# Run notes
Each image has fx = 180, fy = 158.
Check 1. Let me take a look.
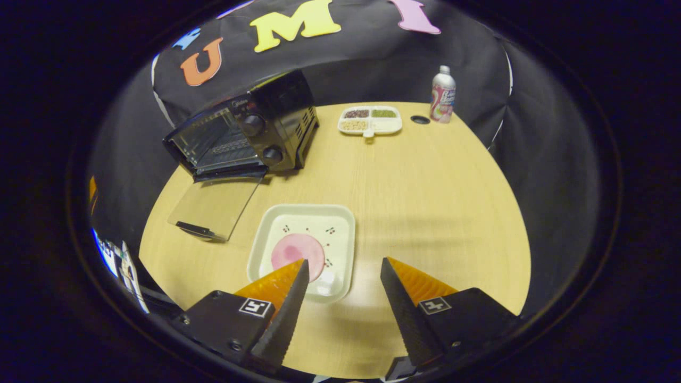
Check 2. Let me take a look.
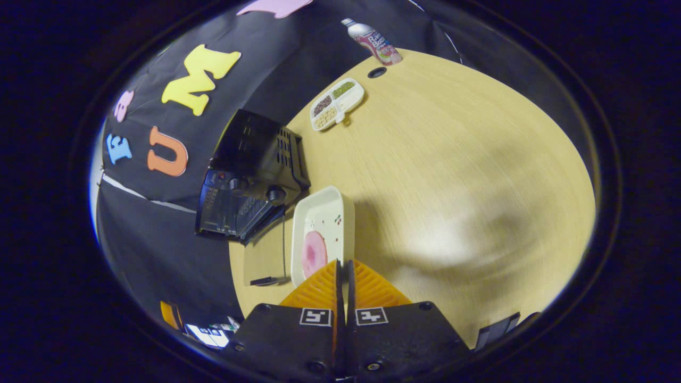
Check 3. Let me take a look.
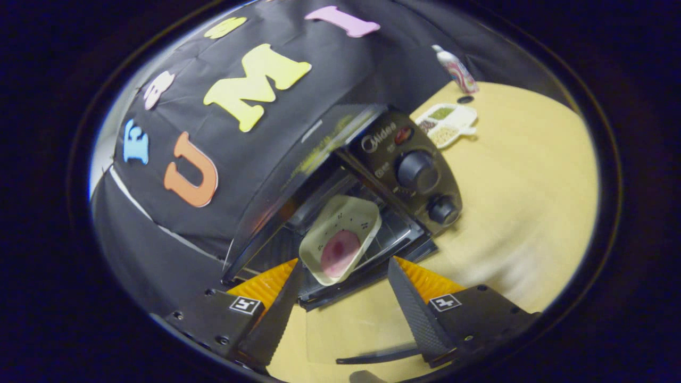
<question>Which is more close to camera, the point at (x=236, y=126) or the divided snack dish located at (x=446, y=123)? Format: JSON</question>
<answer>{"value": "divided snack dish located at (x=446, y=123)"}</answer>
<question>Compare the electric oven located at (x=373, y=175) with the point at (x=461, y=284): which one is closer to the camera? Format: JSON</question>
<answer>{"value": "electric oven located at (x=373, y=175)"}</answer>
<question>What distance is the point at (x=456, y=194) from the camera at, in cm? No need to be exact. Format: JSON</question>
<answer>{"value_cm": 16}</answer>
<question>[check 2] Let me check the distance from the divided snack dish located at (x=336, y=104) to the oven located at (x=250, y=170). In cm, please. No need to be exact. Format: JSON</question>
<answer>{"value_cm": 25}</answer>
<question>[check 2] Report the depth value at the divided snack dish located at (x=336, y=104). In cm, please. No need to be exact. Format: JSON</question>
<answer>{"value_cm": 33}</answer>
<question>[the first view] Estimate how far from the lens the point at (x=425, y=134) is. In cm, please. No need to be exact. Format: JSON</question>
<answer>{"value_cm": 33}</answer>
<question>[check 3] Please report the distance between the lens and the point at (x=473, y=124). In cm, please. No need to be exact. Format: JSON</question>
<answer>{"value_cm": 24}</answer>
